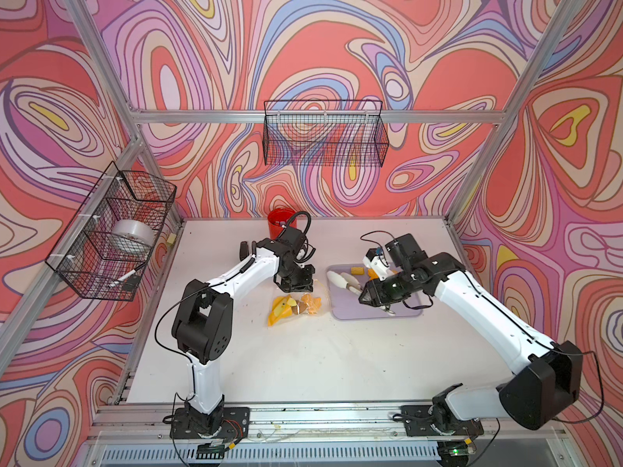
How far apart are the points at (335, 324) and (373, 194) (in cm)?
56.4
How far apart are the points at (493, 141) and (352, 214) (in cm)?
56.1
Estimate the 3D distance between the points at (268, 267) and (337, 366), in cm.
42.8
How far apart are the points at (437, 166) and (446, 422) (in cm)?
85.0
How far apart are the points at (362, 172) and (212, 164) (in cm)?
57.3
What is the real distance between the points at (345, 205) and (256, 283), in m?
0.73
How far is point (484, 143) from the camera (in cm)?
100.1
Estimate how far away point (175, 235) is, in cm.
120.6
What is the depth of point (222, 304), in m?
0.49
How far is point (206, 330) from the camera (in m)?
0.50
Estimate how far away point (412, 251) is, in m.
0.63
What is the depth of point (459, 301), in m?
0.51
